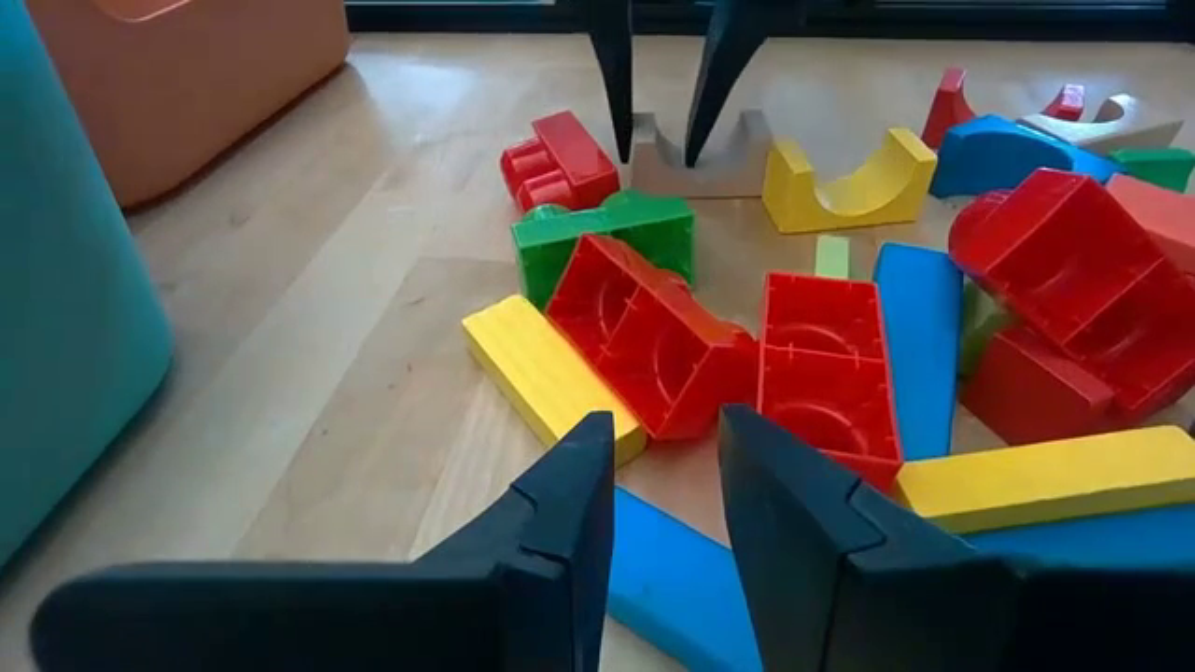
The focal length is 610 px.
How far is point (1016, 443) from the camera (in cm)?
17.1
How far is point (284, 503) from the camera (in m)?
0.17
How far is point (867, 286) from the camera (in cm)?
16.8
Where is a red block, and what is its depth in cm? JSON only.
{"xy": [557, 168], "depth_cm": 24.4}
